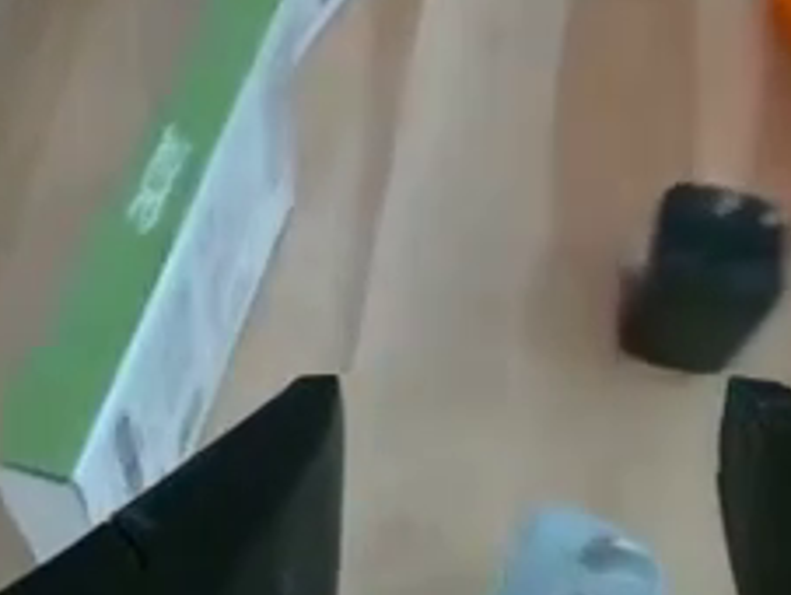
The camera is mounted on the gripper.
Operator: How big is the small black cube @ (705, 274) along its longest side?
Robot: approx. 48 mm
